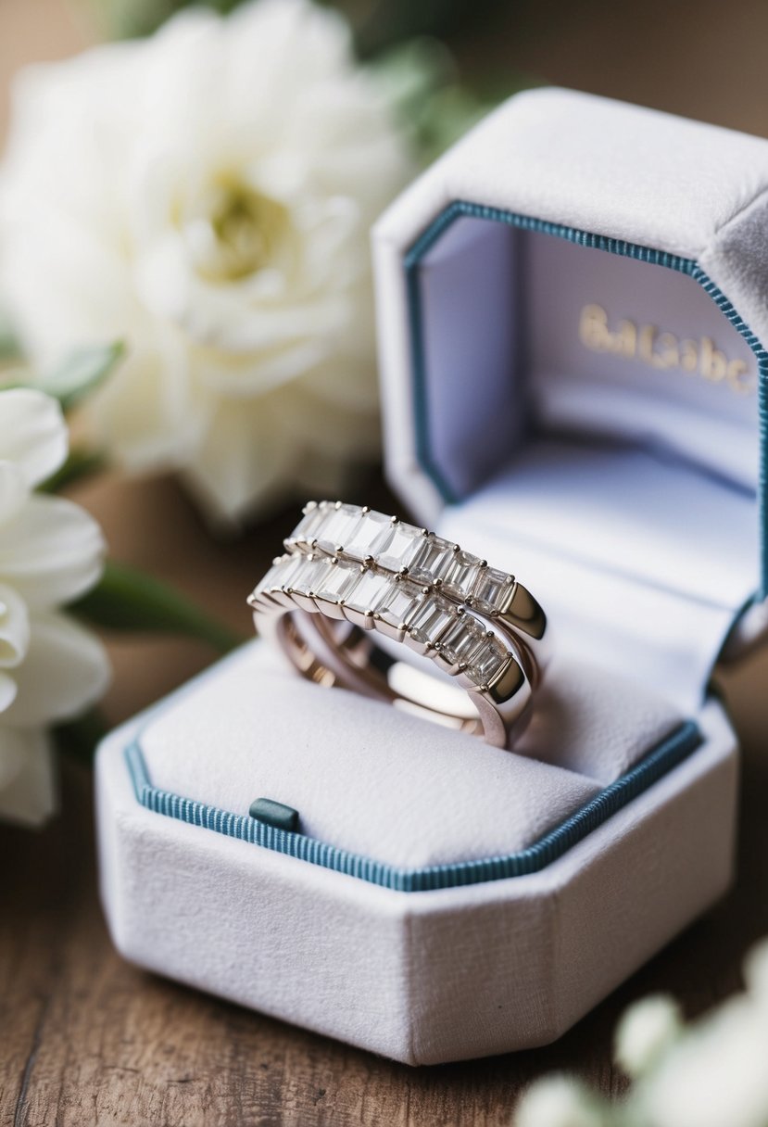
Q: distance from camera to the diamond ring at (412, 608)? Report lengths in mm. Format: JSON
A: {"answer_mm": 177}
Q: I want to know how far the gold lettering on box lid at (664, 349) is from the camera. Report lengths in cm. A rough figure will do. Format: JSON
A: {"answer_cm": 20}
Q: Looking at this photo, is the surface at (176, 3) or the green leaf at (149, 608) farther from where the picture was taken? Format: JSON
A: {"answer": "surface at (176, 3)"}
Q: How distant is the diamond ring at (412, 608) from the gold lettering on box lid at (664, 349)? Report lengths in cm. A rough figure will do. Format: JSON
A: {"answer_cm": 4}
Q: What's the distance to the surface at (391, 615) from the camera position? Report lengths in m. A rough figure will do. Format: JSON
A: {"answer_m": 0.18}
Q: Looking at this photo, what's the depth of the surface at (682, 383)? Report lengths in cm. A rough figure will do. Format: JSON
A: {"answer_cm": 21}
